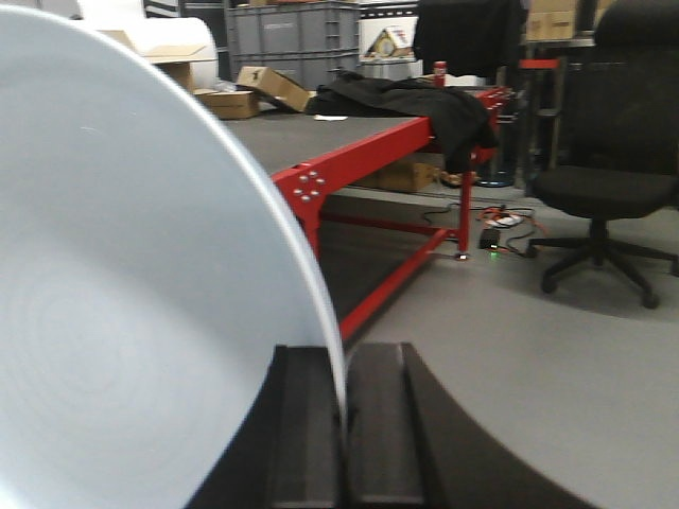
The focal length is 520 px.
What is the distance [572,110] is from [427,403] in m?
2.687

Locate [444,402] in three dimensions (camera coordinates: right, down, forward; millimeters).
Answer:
(18, 29, 91)

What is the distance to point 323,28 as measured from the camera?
259.2cm

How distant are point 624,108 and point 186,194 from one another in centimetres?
263.3

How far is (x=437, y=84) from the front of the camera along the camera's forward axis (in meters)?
2.591

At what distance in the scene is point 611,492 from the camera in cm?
130.3

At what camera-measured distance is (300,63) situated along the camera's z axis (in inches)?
105.91

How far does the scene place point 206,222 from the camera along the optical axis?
0.435 ft

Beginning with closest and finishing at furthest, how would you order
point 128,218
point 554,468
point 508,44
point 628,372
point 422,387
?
point 422,387, point 128,218, point 554,468, point 628,372, point 508,44

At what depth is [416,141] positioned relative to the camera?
6.303 ft

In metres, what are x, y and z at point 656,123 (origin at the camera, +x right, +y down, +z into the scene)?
(1.367, -0.492, 2.284)

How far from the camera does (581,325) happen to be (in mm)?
2072

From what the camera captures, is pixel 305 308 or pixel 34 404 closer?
pixel 305 308

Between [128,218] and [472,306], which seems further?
[472,306]

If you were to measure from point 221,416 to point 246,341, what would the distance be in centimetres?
2.3

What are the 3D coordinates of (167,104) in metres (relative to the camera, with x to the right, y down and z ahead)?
(-0.040, -0.031, 0.122)

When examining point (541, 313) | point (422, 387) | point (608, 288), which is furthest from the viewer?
point (608, 288)

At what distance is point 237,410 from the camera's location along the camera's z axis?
0.140 metres

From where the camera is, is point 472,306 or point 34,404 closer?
point 34,404

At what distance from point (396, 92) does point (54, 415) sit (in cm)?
209.4

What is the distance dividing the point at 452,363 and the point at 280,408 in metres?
1.864

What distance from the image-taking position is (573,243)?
8.359ft

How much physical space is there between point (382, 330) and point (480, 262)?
2.792ft
